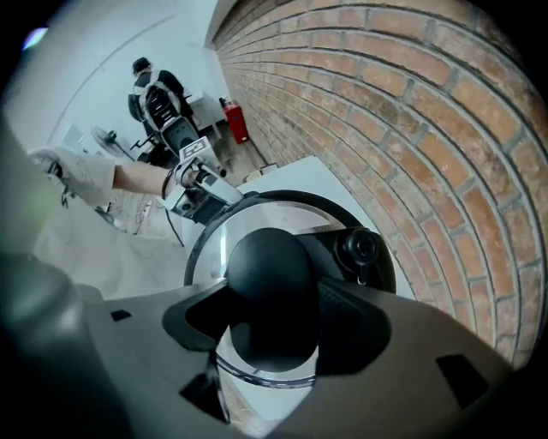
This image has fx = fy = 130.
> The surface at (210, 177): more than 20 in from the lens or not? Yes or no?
No
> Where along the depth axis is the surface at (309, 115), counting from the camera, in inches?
15.5
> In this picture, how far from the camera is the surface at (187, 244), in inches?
16.1
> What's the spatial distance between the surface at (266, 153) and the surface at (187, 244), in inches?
44.2
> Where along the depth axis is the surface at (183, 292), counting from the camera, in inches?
2.6
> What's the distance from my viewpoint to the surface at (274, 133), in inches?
31.2
